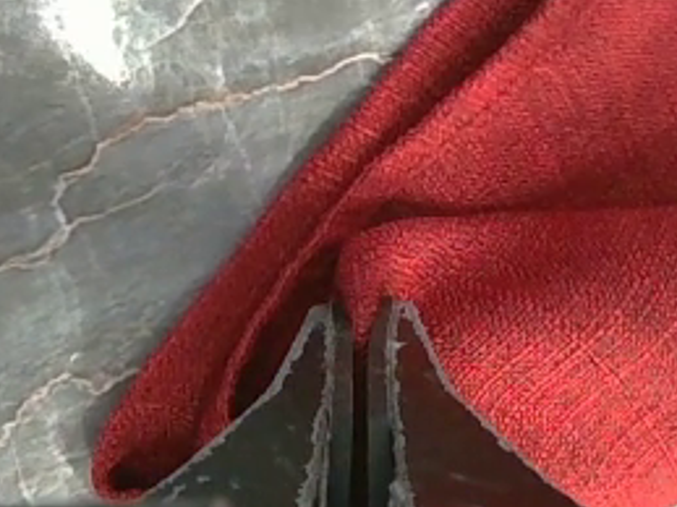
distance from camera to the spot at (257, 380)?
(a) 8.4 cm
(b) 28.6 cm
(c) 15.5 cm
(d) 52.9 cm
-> c
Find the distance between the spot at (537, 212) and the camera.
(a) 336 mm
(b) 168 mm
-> b
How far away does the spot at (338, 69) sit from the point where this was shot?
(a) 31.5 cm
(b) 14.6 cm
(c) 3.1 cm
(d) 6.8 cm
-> b
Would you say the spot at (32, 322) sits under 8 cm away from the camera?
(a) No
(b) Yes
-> a
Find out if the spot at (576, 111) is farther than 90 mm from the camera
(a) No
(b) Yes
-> b
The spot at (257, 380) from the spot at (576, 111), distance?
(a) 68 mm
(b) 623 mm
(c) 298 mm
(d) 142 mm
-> a
